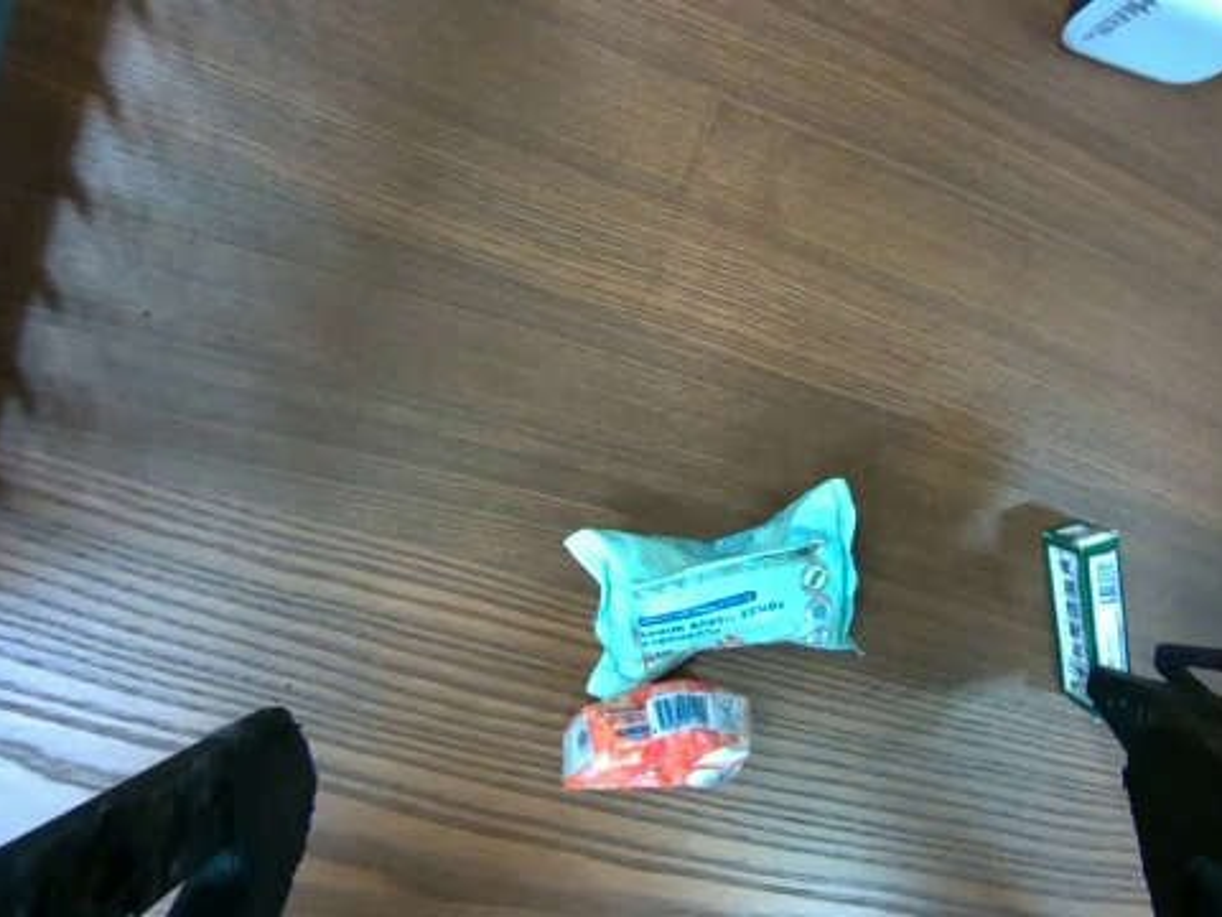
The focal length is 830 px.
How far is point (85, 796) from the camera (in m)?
0.32
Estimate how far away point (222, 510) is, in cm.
31.9
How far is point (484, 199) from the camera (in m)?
0.33
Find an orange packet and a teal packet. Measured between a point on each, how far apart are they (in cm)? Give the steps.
Orange packet: pixel (653, 739), depth: about 32.8 cm
Teal packet: pixel (754, 587), depth: about 33.6 cm
Difference in the image plane: about 7.2 cm
Depth difference = 33.6 - 32.8 = 0.8 cm
Straight-line distance = sqrt(difference in the image plane^2 + depth difference^2) = sqrt(7.2^2 + 0.8^2) = 7.2 cm
